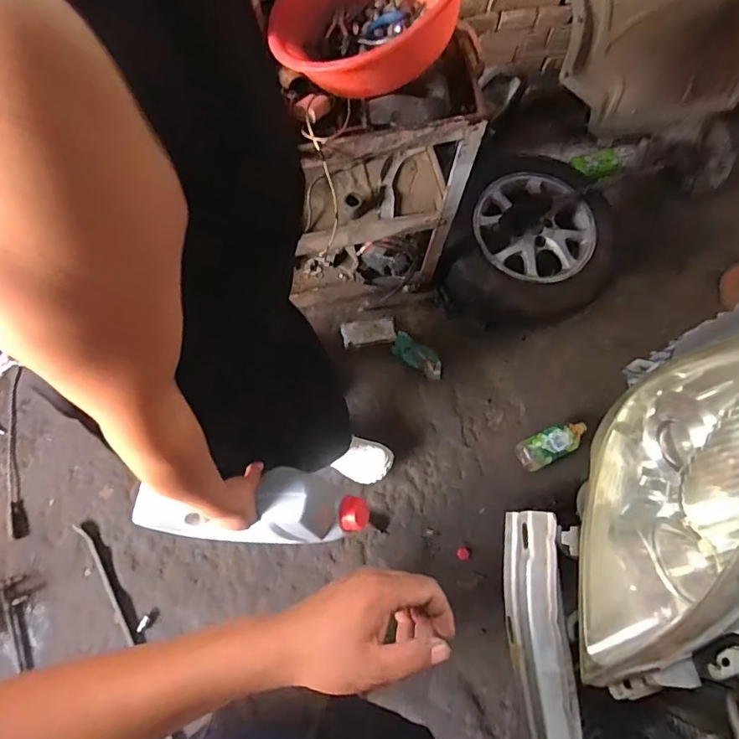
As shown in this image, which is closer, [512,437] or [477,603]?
[477,603]

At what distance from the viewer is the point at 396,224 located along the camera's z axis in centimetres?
124.4

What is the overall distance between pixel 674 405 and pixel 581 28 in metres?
1.31

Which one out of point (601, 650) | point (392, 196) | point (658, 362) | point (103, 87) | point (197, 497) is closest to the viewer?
point (103, 87)

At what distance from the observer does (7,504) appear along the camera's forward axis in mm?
1412

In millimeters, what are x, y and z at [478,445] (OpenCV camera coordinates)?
(330, 231, 1522)

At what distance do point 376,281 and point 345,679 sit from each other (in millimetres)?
1260

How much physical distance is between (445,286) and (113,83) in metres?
1.45

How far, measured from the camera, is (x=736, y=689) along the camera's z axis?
574 millimetres

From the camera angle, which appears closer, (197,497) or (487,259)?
(197,497)

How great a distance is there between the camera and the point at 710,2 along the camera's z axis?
143.7cm

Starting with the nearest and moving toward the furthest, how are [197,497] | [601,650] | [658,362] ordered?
[197,497] < [601,650] < [658,362]

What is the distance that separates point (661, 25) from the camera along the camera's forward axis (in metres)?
1.46

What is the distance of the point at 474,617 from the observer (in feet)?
4.42

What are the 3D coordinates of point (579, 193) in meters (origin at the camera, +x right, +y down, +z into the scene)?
(0.640, -0.538, 1.526)

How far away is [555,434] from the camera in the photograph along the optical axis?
143.6 centimetres

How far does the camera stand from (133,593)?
54.00 inches

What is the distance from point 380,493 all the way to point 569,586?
33.05 inches

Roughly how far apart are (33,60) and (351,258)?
55.97 inches

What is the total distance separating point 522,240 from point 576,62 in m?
0.56

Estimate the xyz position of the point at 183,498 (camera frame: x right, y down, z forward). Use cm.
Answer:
(-17.7, 12.3, 47.5)

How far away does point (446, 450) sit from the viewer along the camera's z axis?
1.52m

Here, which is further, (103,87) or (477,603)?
(477,603)
